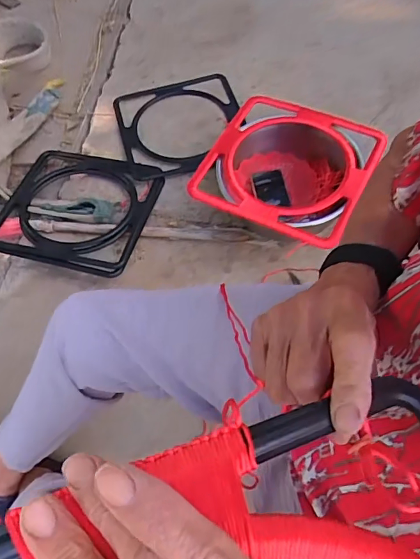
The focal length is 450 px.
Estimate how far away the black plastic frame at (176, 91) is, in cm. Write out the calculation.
Edge pixels: (119, 136), (239, 108)
Real size ≈ 33.6 cm
Size in the image = sqrt((239 - 119)^2 + (136 - 108)^2) = 123 px
Depth = focal length * real size / size in the image = 450 * 33.6 / 123 = 122.9 cm
